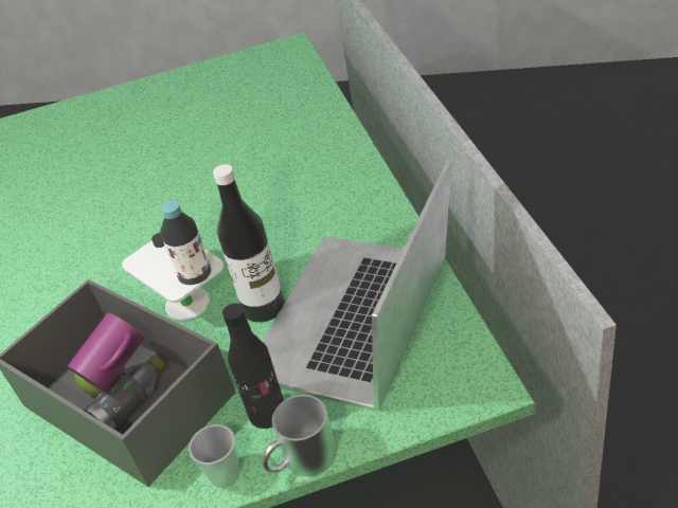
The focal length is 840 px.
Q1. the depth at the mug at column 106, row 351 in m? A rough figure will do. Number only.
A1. 1.3

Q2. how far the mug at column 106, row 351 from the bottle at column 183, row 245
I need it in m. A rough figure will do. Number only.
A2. 0.2

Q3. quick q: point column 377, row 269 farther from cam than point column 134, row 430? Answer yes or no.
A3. yes

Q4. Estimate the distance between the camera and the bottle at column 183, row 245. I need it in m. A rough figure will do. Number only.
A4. 1.3

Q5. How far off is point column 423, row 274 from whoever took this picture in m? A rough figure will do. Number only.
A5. 1.4

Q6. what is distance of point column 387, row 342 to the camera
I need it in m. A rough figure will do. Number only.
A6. 1.2

